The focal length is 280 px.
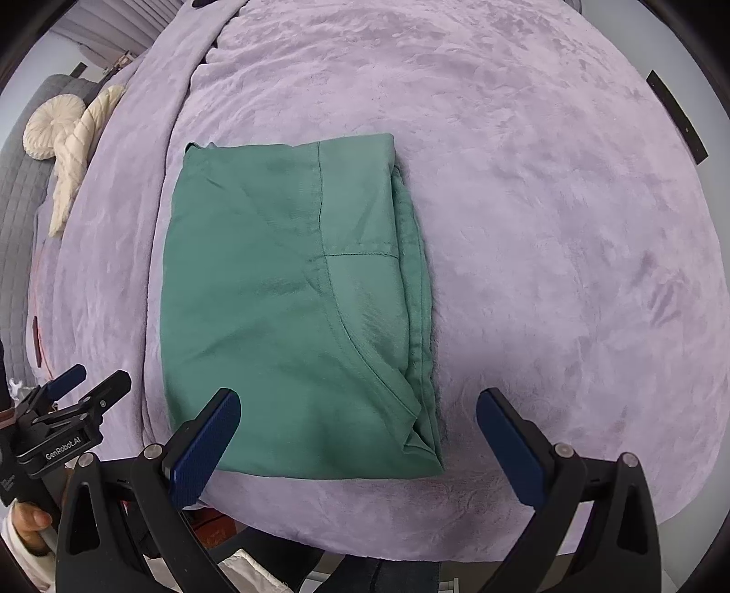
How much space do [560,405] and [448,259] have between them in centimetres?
14.8

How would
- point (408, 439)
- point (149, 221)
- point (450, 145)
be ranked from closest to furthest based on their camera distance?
1. point (408, 439)
2. point (450, 145)
3. point (149, 221)

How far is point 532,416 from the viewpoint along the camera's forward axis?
172 mm

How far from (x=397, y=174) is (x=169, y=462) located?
0.227 metres

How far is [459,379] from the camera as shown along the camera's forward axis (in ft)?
0.643

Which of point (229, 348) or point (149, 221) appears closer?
point (229, 348)

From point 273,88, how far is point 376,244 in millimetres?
289

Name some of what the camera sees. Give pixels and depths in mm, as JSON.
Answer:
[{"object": "green garment", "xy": [292, 310], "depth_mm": 186}, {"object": "lilac plush blanket", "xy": [548, 228], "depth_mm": 181}]

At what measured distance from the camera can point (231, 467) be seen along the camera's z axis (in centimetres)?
19.4

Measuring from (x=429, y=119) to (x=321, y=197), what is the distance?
0.135m

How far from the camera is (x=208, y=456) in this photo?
7.8cm

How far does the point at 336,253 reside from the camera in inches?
7.31

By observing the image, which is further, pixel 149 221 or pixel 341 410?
pixel 149 221

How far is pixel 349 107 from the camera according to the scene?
0.238 m

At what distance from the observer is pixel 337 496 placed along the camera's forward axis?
211mm

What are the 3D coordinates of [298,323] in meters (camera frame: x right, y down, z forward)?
(-0.040, 0.007, 0.184)

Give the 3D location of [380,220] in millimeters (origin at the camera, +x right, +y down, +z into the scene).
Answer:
(15, -62, 183)

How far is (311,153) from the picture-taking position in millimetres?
207
